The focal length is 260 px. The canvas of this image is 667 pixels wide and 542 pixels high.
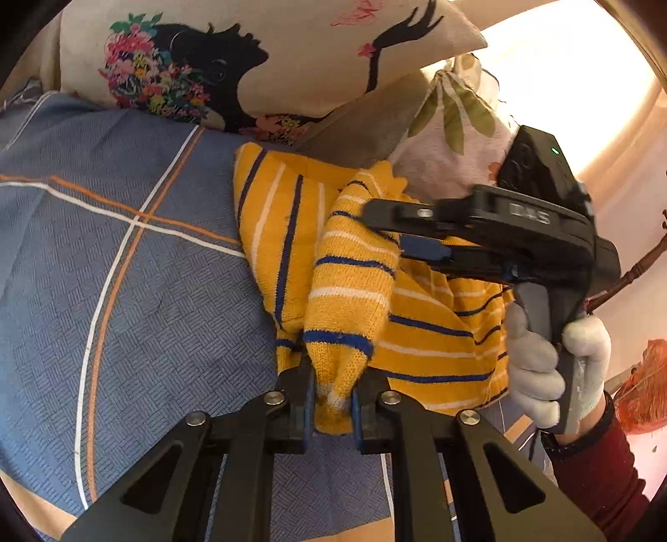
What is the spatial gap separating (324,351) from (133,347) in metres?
0.10

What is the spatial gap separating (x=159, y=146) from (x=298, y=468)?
0.27 m

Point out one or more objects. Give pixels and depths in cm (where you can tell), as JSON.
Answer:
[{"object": "dark red sleeve", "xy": [600, 470]}, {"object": "yellow striped sweater", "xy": [354, 292], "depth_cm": 12.4}, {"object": "blue checked bedcover", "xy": [137, 292], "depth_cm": 12.0}, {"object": "pillows", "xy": [292, 63], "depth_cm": 14.9}]

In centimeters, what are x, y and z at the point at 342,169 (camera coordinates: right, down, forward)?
(1.2, -12.7, 27.9)

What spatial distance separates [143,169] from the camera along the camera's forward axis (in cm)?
15.2

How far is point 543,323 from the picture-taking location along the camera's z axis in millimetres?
125

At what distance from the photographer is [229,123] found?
210 millimetres

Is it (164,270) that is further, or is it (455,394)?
(455,394)

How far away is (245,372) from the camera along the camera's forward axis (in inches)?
5.35

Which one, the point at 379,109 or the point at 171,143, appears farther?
the point at 379,109

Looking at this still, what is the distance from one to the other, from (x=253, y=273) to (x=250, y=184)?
0.248 feet

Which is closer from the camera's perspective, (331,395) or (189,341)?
(331,395)

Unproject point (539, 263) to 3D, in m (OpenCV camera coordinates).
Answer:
(0.120, -0.010, 0.113)

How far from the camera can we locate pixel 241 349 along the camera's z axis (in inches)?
5.57

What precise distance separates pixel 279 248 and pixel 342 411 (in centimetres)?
10.6

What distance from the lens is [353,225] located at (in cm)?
14.5

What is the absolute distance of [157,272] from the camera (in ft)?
0.43

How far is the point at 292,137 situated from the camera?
0.27m
